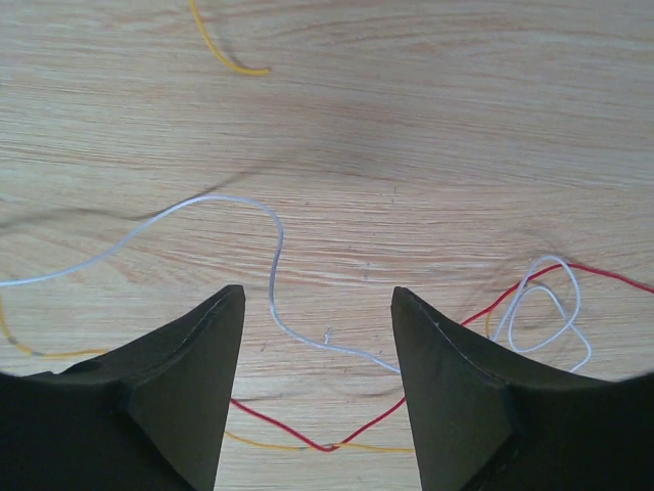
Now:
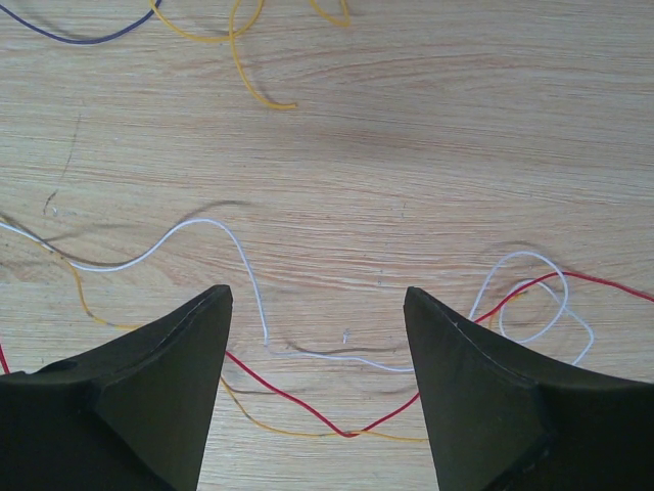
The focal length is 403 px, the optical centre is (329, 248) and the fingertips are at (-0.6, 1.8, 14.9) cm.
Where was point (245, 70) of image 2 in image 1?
[207, 25]
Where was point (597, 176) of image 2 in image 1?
[607, 158]
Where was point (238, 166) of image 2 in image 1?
[201, 143]
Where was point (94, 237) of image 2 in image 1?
[29, 228]
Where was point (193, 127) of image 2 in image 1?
[145, 95]
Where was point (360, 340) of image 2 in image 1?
[343, 340]
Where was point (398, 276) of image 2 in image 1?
[386, 270]
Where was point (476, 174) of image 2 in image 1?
[476, 155]
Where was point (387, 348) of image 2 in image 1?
[373, 348]
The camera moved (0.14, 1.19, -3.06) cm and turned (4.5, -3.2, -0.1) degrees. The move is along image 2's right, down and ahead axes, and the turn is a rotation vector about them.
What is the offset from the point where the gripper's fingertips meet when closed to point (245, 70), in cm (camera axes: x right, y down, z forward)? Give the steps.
Same point in image 1: (207, 25)
Lens distortion: small
Without the rotation = (207, 25) rotated by (-4.5, 3.2, 0.1) degrees = (236, 67)
Parallax in x = 236 - 245 = -9 px, too small to triangulate
Depth ~ 22.8 cm
Right of the camera = (x - centre x) * depth / focal length = (245 - 329) * 22.8 / 403 = -4.8 cm
Down from the camera = (y - centre y) * depth / focal length = (70 - 248) * 22.8 / 403 = -10.1 cm
From the fingertips = (right, down, depth) - fingertips = (-4.8, -10.1, 22.8) - (-0.6, 1.8, 14.9) = (-4.2, -11.9, 7.9) cm
Between the fingers? no
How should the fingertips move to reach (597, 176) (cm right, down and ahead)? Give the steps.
Same point in image 1: (607, 158)
Lens distortion: small
Without the rotation = (607, 158) rotated by (-4.5, 3.2, 0.1) degrees = (637, 188)
Parallax in x = 637 - 597 = 40 px
Pixels from centre = 637 - 329 = 308 px
Depth = (focal length * move right - pixels from centre * move ahead) / parallax = (403 * 0.14 - 308 * (-3.06)) / 40 = (56.42 - (-942.48)) / 40 = 998.9 / 40 = 25.0 cm
Right of the camera ~ 16.9 cm
Down from the camera ~ -4.5 cm
From the fingertips = (right, down, depth) - fingertips = (16.9, -4.5, 25.0) - (-0.6, 1.8, 14.9) = (17.5, -6.3, 10.1) cm
Between the fingers? no
